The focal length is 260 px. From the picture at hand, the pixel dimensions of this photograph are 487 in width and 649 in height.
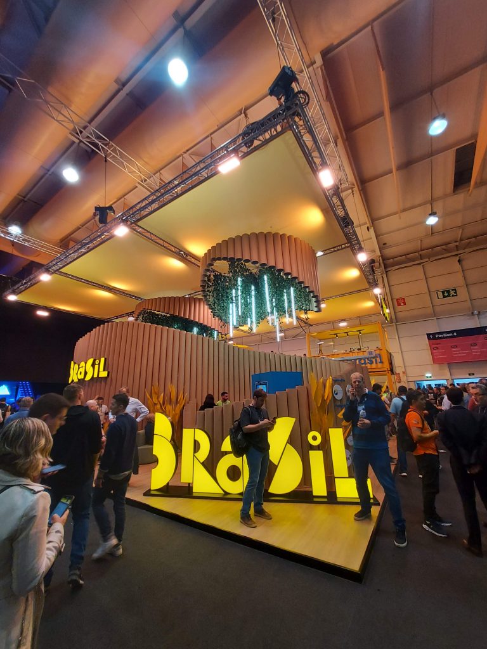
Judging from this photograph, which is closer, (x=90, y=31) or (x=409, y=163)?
(x=90, y=31)

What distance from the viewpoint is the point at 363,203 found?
25.8ft

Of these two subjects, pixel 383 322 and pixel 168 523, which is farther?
pixel 383 322

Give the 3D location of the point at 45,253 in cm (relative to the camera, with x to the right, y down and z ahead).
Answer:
(-652, -233, 870)

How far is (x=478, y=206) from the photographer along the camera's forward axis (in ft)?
28.3

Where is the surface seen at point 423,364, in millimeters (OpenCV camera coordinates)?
(8375, 1869, 12273)

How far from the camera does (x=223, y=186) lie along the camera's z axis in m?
5.35

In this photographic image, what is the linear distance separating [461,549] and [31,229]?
10.5m

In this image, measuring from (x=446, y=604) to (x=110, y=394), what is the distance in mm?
7607

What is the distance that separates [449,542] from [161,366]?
21.2 feet

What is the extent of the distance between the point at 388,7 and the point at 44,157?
20.3 ft

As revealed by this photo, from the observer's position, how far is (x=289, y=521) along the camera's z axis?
9.32 feet

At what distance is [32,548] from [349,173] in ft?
27.2

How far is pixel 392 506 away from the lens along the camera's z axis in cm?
249

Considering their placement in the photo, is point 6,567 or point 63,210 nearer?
point 6,567

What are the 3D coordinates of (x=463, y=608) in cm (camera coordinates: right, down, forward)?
(144, 186, 173)

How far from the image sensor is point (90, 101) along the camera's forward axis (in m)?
4.29

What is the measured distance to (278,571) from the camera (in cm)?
213

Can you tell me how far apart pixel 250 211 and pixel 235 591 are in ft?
20.0

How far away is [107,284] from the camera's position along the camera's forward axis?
9.74 meters

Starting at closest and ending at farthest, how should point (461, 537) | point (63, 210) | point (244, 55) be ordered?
point (461, 537) < point (244, 55) < point (63, 210)

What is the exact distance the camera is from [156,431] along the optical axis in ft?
12.1

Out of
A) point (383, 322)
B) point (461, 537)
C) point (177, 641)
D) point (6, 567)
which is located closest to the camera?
point (6, 567)
